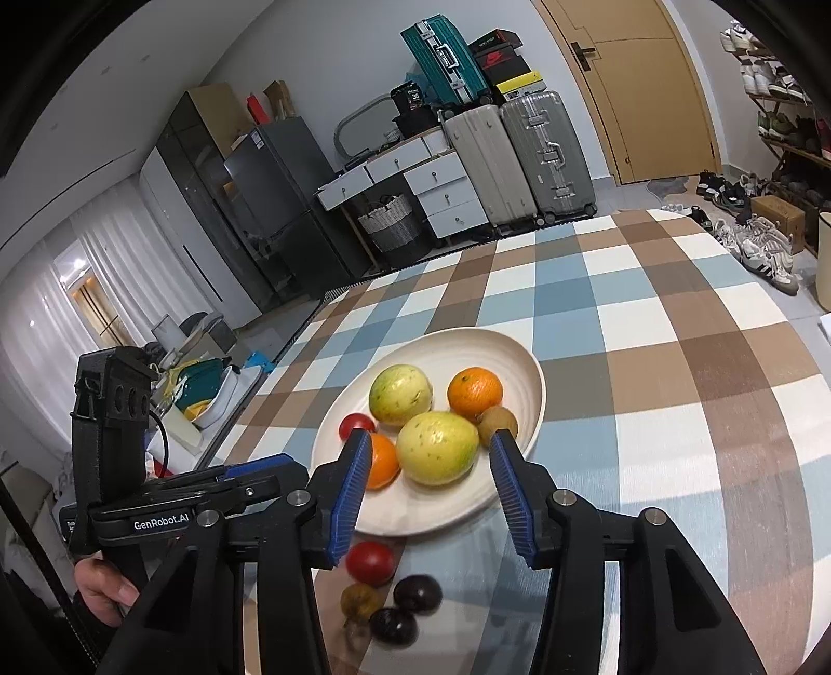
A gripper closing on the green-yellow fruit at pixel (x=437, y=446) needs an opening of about 0.054 meters.
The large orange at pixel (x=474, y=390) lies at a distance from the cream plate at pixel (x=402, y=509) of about 0.107 meters.
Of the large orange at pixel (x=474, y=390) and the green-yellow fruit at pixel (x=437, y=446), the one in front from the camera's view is the green-yellow fruit.
